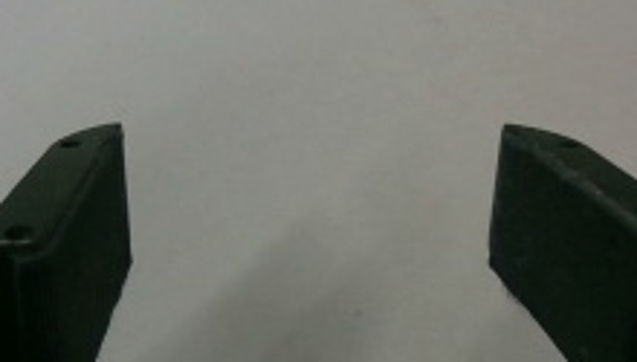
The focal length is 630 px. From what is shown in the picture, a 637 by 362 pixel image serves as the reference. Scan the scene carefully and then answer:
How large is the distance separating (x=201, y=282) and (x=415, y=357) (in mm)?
47

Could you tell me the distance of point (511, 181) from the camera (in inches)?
3.90

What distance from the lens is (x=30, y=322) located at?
0.065 meters

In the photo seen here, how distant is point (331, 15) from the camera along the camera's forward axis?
0.609ft

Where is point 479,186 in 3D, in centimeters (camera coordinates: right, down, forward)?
(3.8, 0.1, 15.7)

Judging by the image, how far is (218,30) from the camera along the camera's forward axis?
17.9 cm

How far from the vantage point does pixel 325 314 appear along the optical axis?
0.449 ft

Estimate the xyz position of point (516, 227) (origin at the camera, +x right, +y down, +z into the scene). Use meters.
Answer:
(0.029, 0.007, 0.098)

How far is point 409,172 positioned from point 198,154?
0.172 ft

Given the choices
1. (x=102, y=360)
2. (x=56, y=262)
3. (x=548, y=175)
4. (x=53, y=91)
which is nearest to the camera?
(x=56, y=262)

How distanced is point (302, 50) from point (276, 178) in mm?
44

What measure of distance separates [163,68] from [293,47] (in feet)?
0.122

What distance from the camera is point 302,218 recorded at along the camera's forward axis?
149mm

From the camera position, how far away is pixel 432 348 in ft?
0.443

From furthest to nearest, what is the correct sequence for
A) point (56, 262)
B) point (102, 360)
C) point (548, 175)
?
1. point (102, 360)
2. point (548, 175)
3. point (56, 262)

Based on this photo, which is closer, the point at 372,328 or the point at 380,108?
the point at 372,328

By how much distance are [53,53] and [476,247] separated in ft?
0.405

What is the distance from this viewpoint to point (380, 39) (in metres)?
0.182

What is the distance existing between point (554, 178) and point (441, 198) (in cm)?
6.7

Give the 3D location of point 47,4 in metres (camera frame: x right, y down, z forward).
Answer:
(-0.082, -0.053, 0.180)

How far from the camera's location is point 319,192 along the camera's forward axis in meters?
0.153

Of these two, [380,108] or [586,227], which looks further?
[380,108]

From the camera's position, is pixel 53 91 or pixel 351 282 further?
pixel 53 91
